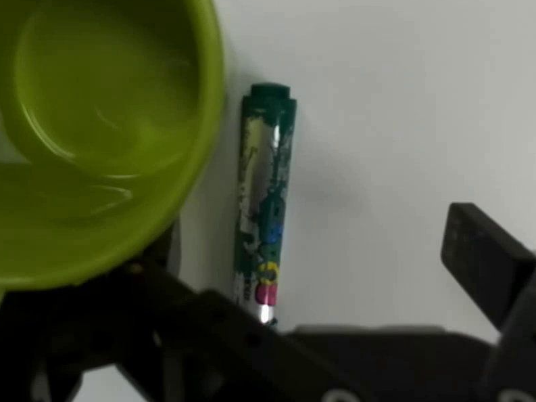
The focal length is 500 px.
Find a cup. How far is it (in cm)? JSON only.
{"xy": [111, 84], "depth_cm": 18.3}
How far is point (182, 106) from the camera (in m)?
0.18
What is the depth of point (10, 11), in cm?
16.4
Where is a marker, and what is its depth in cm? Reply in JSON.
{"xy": [263, 199], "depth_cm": 17.6}
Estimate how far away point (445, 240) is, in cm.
16.1
